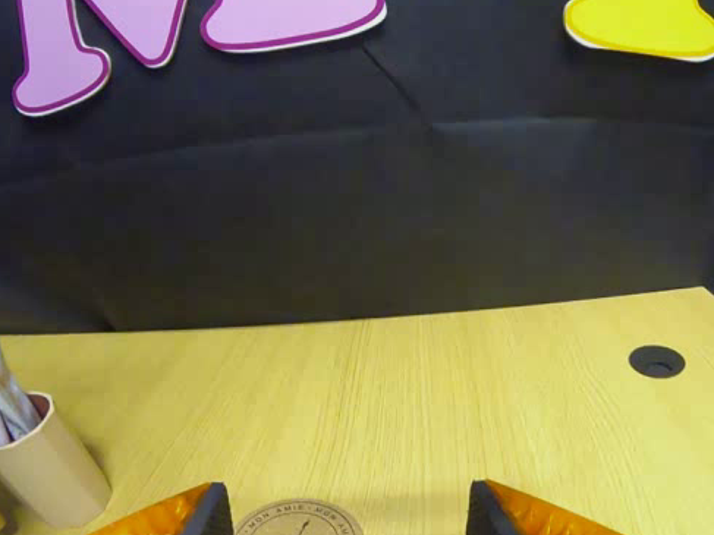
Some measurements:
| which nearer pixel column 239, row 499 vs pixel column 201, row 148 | pixel column 239, row 499 |
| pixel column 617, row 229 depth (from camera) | 438 mm |
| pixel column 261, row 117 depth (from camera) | 390 mm |
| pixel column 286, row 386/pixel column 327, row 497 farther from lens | pixel column 286, row 386 |
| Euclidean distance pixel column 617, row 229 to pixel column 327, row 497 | 397 mm |
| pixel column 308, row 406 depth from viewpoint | 401 mm |
